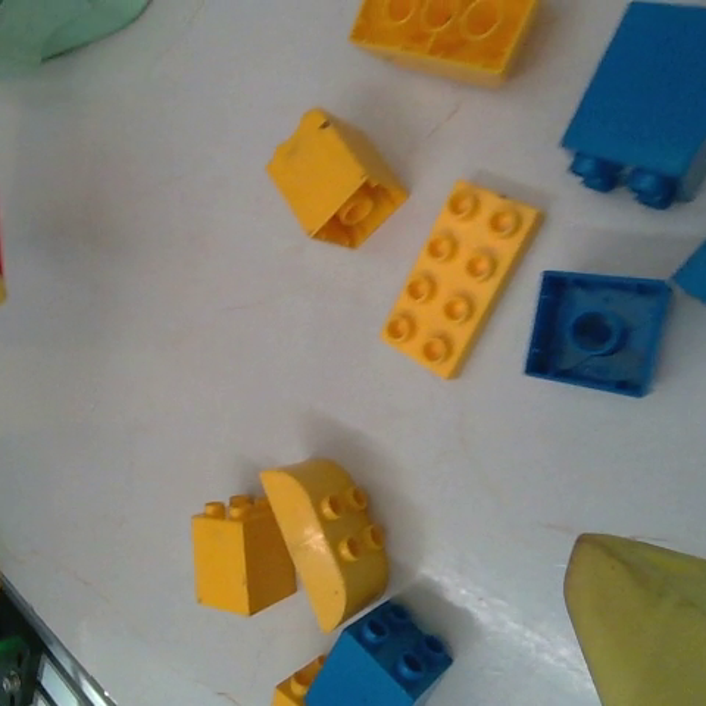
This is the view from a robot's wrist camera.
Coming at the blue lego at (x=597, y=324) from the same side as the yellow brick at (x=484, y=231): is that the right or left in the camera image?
left

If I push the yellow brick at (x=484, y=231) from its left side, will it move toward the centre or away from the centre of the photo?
away from the centre

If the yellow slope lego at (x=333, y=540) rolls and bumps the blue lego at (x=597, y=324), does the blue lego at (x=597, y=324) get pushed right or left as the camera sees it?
right

